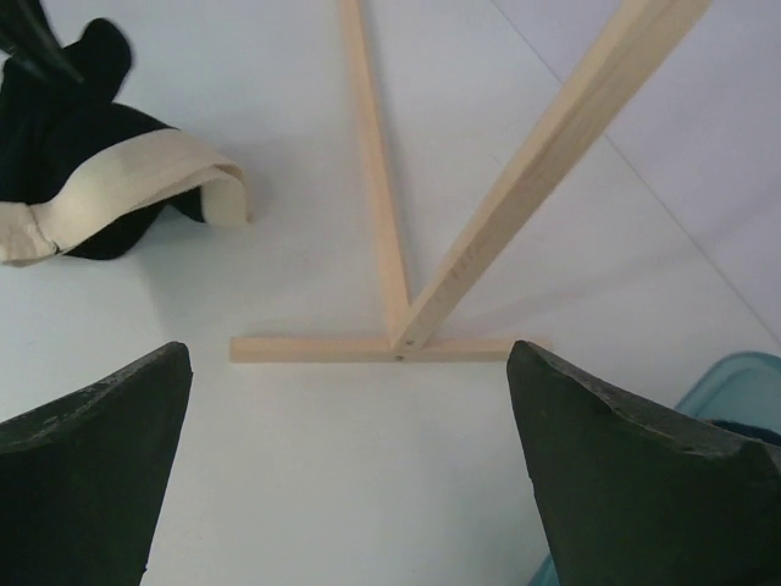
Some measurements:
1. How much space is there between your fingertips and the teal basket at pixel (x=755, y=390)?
It's 43 cm.
